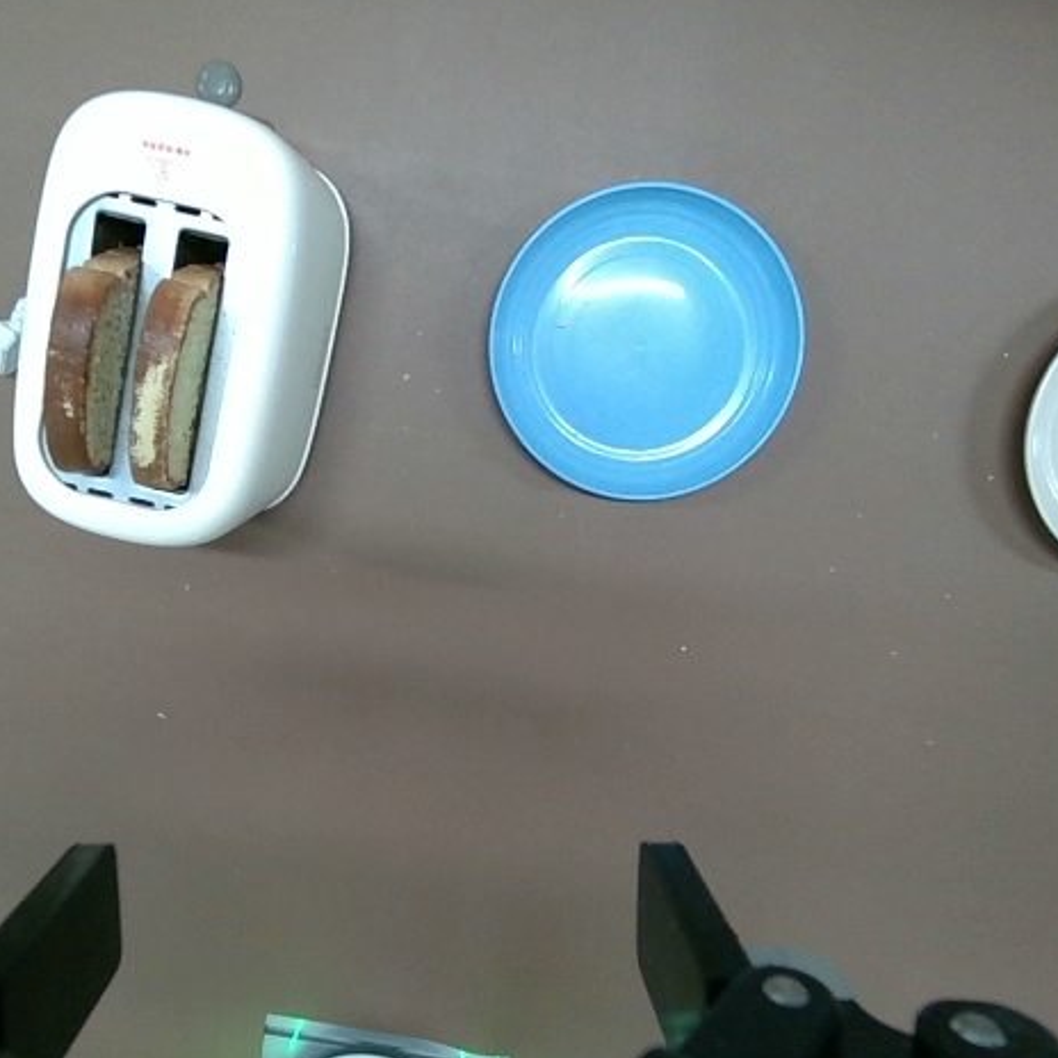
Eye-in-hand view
Pushing the slice to the plate at (648,311) moves it, in depth from the camera, farther
To sit at the horizontal centre of the frame, the slice should move right.
To reach the slice, the plate at (648,311) would have to move horizontally in the image, toward the left.
